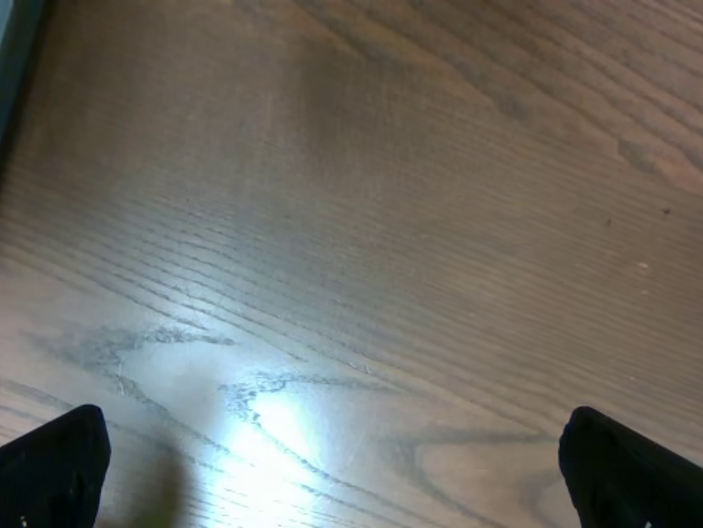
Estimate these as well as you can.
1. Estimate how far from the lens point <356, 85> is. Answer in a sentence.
The range from the camera to point <356, 85> is 27.0 cm.
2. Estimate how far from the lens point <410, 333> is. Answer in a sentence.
The range from the camera to point <410, 333> is 30.0 cm.
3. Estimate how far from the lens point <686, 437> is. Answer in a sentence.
The range from the camera to point <686, 437> is 33.5 cm.
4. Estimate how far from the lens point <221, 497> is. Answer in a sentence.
The range from the camera to point <221, 497> is 30.8 cm.
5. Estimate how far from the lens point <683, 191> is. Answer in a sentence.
The range from the camera to point <683, 191> is 30.1 cm.
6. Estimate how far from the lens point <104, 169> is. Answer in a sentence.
The range from the camera to point <104, 169> is 26.3 cm.
